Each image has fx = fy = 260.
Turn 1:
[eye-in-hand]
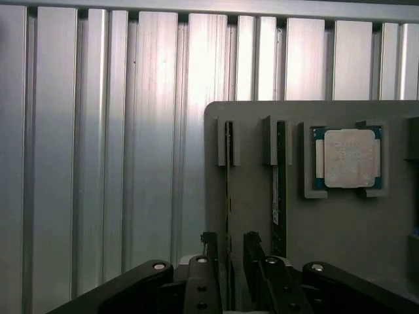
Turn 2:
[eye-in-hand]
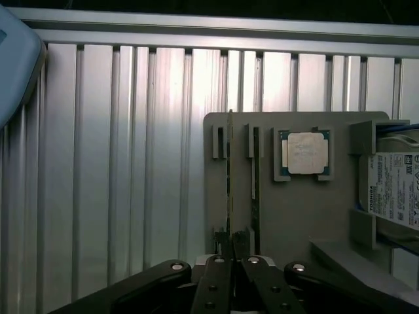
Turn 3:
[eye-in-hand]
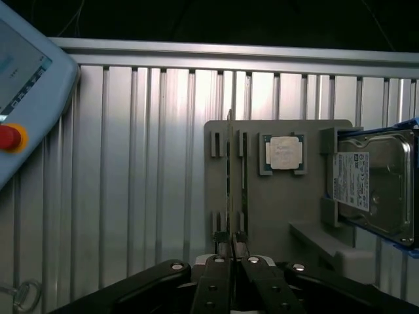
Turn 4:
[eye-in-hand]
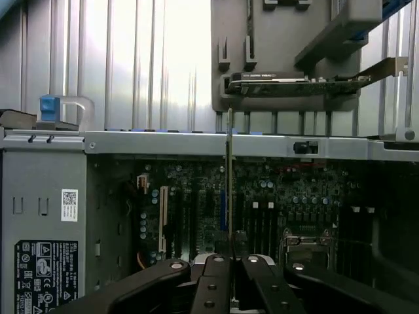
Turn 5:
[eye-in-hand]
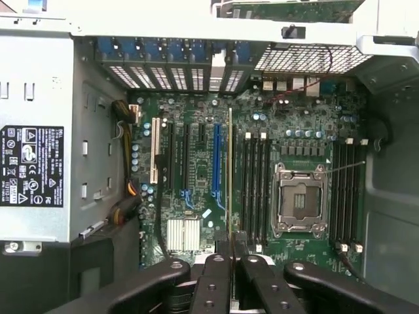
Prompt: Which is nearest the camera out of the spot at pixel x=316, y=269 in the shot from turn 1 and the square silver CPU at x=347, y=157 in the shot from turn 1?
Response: spot at pixel x=316, y=269 in the shot from turn 1

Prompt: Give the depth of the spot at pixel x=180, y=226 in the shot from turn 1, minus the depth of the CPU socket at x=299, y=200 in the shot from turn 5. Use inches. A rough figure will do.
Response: -6

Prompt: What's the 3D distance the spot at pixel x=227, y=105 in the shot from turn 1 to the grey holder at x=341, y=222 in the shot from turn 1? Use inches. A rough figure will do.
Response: 5

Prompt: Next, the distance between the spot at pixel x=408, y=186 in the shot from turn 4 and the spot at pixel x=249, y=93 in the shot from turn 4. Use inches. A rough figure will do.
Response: 9

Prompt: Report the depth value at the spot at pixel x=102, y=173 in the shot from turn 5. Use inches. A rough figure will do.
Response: 11

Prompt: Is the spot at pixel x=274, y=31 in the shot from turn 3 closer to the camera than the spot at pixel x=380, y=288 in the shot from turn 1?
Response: No

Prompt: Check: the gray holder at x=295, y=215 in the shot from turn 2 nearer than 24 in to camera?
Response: Yes

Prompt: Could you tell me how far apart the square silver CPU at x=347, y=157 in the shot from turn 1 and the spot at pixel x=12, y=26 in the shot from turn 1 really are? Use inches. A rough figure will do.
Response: 11

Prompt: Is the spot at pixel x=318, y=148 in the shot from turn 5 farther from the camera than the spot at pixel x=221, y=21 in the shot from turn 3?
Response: No

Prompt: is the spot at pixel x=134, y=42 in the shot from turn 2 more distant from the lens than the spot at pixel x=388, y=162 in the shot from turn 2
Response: Yes

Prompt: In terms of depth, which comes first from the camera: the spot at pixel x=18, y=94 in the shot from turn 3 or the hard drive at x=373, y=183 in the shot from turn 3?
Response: hard drive at x=373, y=183 in the shot from turn 3

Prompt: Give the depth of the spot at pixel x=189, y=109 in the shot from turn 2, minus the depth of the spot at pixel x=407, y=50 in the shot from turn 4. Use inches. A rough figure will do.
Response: -3

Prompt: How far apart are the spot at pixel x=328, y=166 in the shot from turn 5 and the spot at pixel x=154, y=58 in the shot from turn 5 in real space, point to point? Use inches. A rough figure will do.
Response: 10

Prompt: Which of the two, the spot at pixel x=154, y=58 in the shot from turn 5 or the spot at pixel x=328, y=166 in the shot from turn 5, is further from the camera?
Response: spot at pixel x=328, y=166 in the shot from turn 5

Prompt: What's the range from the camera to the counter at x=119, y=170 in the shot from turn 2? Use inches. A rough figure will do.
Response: 11

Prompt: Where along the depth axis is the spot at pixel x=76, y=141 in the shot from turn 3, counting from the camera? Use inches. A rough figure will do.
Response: 14

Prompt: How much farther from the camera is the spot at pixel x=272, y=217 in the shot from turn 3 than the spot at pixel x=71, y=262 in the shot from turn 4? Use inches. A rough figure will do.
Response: 6

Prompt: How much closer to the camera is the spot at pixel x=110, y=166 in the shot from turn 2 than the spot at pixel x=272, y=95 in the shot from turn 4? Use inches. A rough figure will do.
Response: 2

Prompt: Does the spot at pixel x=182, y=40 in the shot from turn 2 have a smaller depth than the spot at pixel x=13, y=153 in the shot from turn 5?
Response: No

